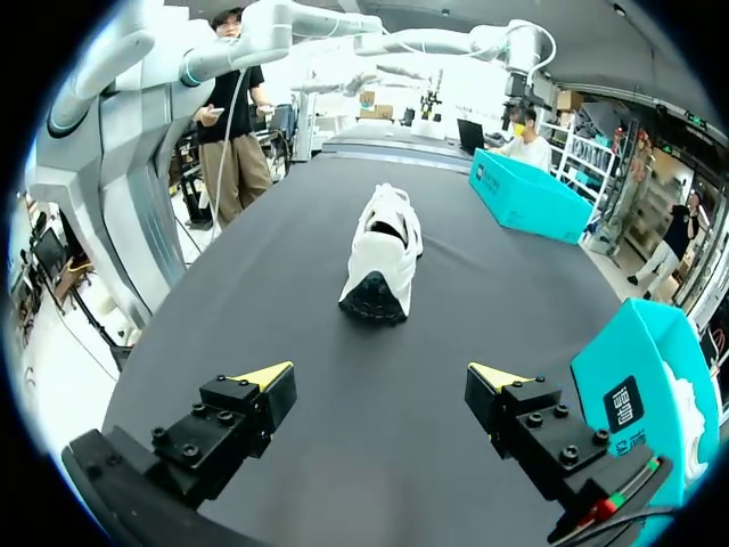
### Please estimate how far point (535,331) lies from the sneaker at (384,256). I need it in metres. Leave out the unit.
0.261

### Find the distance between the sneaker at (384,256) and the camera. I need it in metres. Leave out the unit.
0.248

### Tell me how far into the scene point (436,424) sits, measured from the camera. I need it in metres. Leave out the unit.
0.209

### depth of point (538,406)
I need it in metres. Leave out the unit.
0.061

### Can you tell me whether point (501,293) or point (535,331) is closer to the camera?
point (535,331)

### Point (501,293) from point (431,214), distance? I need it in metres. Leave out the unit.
0.276

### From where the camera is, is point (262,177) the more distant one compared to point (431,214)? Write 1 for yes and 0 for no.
1

